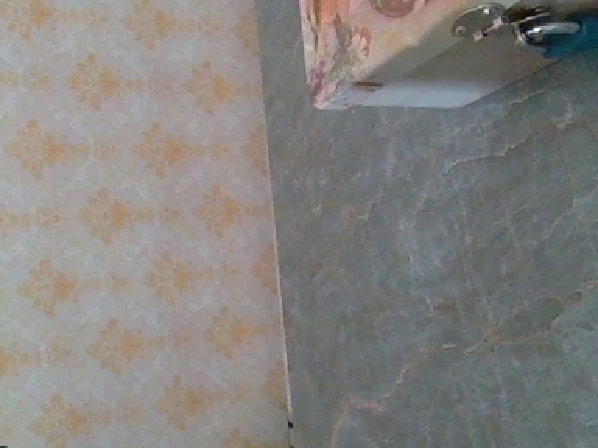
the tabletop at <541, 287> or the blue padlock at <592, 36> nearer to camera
blue padlock
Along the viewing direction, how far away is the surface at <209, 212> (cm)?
71
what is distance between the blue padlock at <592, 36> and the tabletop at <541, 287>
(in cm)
12
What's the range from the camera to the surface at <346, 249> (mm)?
483
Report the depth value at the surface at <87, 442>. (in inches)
25
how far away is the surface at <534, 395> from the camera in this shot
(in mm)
293
